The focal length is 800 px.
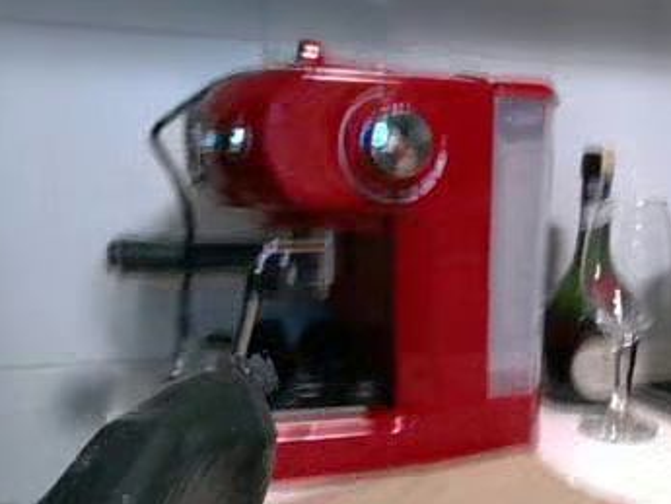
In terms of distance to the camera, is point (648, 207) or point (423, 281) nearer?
point (423, 281)

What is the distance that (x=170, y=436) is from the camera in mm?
77

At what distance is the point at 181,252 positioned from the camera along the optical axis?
2.081ft

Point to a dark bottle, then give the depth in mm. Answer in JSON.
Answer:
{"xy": [584, 271], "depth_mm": 689}

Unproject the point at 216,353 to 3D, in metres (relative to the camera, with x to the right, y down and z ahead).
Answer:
(-0.087, 0.077, 0.609)

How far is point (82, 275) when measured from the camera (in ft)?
2.12

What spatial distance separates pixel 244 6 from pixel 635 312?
1.353 ft

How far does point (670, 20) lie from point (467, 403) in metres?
0.49

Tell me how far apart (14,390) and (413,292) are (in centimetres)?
32.4

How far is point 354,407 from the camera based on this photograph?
0.56 m

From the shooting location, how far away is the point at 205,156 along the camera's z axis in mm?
539

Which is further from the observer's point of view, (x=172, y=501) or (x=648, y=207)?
(x=648, y=207)

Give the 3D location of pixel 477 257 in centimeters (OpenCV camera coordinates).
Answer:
(10.2, 0.4, 55.9)

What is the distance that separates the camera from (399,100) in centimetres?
51.7

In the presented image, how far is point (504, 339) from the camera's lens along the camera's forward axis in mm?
579

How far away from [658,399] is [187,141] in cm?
47.0

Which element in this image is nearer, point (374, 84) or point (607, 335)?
point (374, 84)

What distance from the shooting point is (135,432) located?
0.254ft

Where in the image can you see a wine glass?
(629,312)
